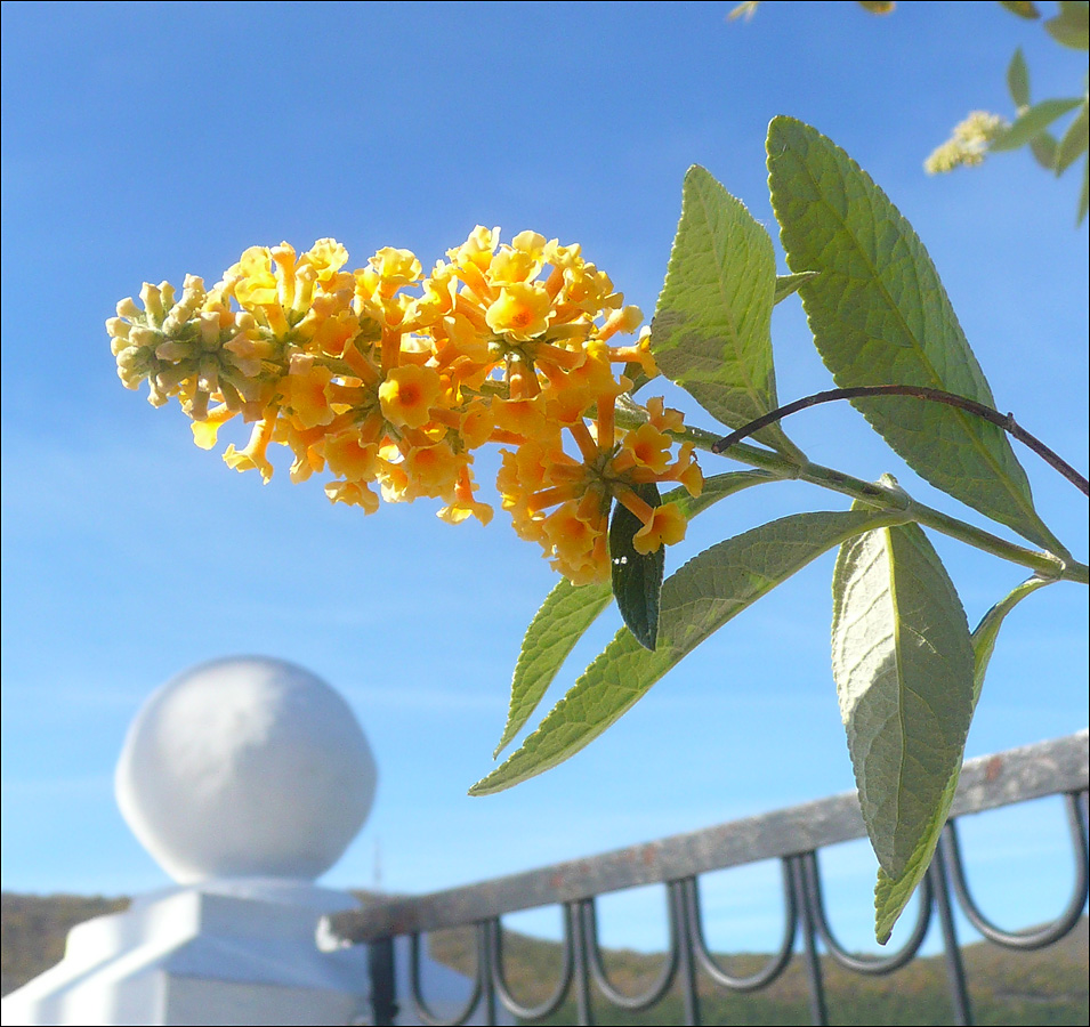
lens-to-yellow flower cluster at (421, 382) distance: 27.3 cm
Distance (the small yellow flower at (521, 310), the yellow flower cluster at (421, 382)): 2.1 cm
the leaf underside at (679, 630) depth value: 29.6 cm
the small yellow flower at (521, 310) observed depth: 27.7 cm
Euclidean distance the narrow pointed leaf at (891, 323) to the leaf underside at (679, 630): 7.1 cm
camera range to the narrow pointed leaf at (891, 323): 30.8 cm
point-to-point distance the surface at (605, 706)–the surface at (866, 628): 5.5 cm
